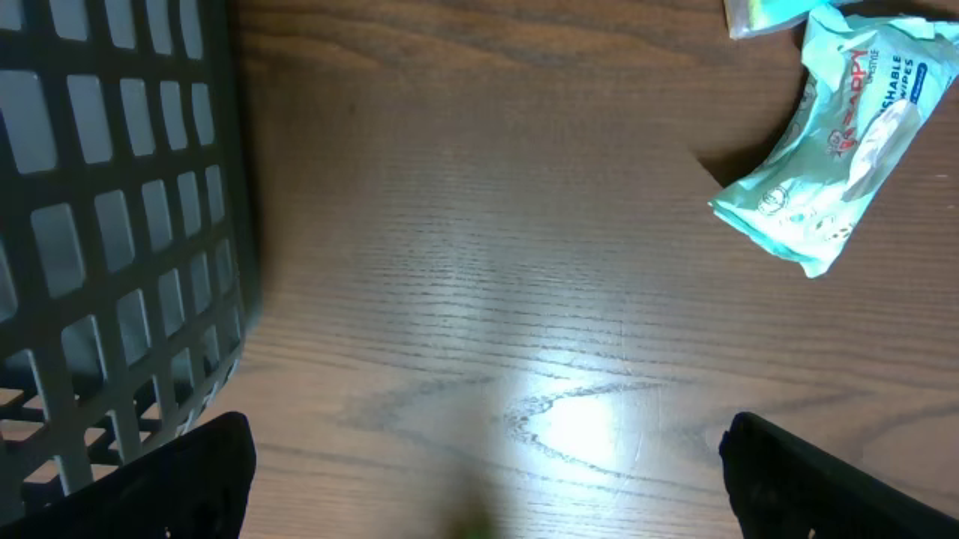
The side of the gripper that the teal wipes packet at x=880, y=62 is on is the right.
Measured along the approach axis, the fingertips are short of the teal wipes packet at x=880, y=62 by 144 mm.
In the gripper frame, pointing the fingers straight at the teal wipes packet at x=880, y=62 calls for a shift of 163 mm to the right and 62 mm up.
